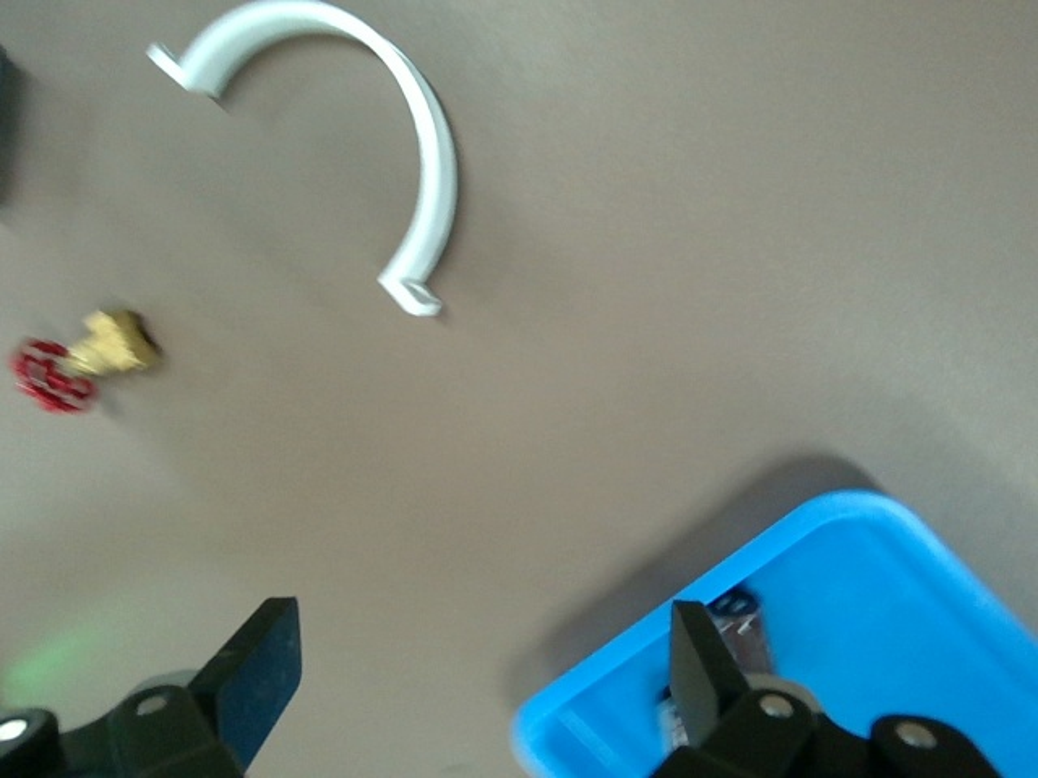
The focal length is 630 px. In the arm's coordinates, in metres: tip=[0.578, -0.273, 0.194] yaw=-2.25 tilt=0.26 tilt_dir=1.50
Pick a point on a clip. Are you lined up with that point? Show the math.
Clip: pixel (435, 159)
Going straight down, the gripper lands at: (581, 424)
Offset right in the picture ≈ -0.068 m
Offset up in the picture ≈ 0.140 m
Picture right, in the arm's axes = (cos(yaw), sin(yaw)) = (cos(-2.25), sin(-2.25)) = (-0.628, -0.778)
Picture up, in the arm's axes = (-sin(yaw), cos(yaw)) = (0.778, -0.628)
Move = offset right × picture right + offset up × picture up = -0.068 × (-0.628, -0.778) + 0.140 × (0.778, -0.628) = (0.152, -0.035) m
Target = tip + move = (0.578, -0.273) + (0.152, -0.035) = (0.730, -0.308) m
Distance to move = √(0.152² + (-0.035)²) = 0.156 m
Lined up (within 0.02 m)? 0.156 ≥ 0.02, so no
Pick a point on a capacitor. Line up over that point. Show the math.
Capacitor: pixel (737, 626)
Going straight down, the gripper lands at: (581, 424)
Offset right in the picture ≈ 0.086 m
Offset up in the picture ≈ -0.099 m
Picture right, in the arm's axes = (cos(yaw), sin(yaw)) = (cos(-2.25), sin(-2.25)) = (-0.628, -0.778)
Picture up, in the arm's axes = (-sin(yaw), cos(yaw)) = (0.778, -0.628)
Move = offset right × picture right + offset up × picture up = 0.086 × (-0.628, -0.778) + (-0.099) × (0.778, -0.628) = (-0.131, -0.005) m
Target = tip + move = (0.578, -0.273) + (-0.131, -0.005) = (0.447, -0.278) m
Distance to move = √((-0.131)² + (-0.005)²) = 0.131 m
Lined up before the move (within 0.02 m)? 0.131 ≥ 0.02, so no
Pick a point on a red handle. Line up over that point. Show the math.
Red handle: pixel (46, 375)
Going straight down, the gripper lands at: (581, 424)
Offset right in the picture ≈ -0.335 m
Offset up in the picture ≈ 0.026 m
Picture right, in the arm's axes = (cos(yaw), sin(yaw)) = (cos(-2.25), sin(-2.25)) = (-0.628, -0.778)
Picture up, in the arm's axes = (-sin(yaw), cos(yaw)) = (0.778, -0.628)
Move = offset right × picture right + offset up × picture up = -0.335 × (-0.628, -0.778) + 0.026 × (0.778, -0.628) = (0.231, 0.244) m
Target = tip + move = (0.578, -0.273) + (0.231, 0.244) = (0.809, -0.029) m
Distance to move = √(0.231² + 0.244²) = 0.336 m
Lined up before the move (within 0.02 m)? 0.336 ≥ 0.02, so no
